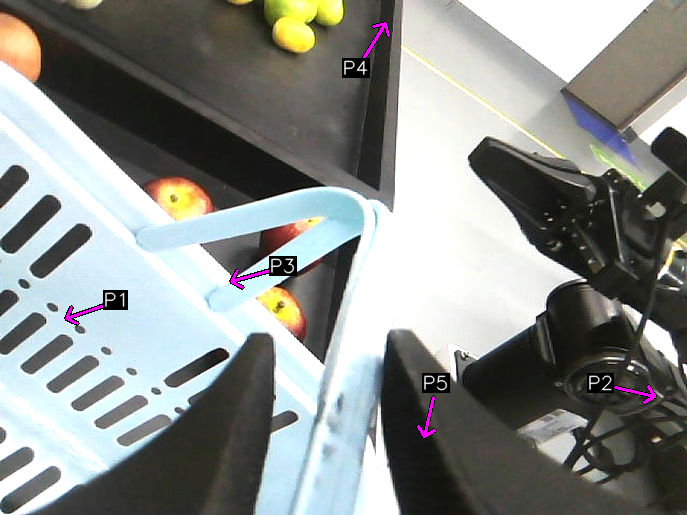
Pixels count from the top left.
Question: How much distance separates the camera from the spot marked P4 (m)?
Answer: 1.191 meters

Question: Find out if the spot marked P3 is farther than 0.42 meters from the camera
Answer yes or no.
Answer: no

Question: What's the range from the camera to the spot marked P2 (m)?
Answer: 0.431 meters

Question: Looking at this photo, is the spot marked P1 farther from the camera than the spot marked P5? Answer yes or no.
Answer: yes

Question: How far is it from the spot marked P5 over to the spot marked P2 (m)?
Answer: 0.435 meters

